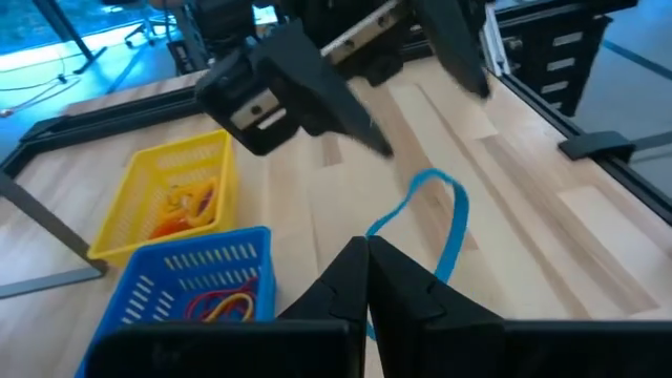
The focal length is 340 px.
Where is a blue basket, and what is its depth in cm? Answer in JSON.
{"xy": [179, 269], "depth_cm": 27.9}
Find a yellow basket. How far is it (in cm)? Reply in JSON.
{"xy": [181, 163], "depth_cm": 38.9}
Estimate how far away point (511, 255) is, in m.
0.267
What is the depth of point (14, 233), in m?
0.414
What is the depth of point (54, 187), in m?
0.478
